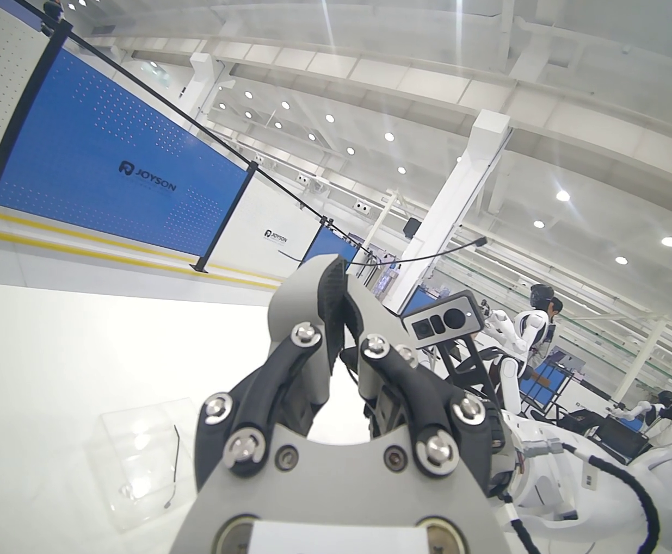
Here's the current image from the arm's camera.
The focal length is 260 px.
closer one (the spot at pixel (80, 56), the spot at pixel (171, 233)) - the spot at pixel (80, 56)
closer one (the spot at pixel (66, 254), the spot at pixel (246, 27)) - the spot at pixel (66, 254)
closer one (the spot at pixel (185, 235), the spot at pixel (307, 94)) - the spot at pixel (185, 235)
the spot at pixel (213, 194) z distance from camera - 2.24 metres
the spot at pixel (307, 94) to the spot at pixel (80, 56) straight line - 4.95 metres
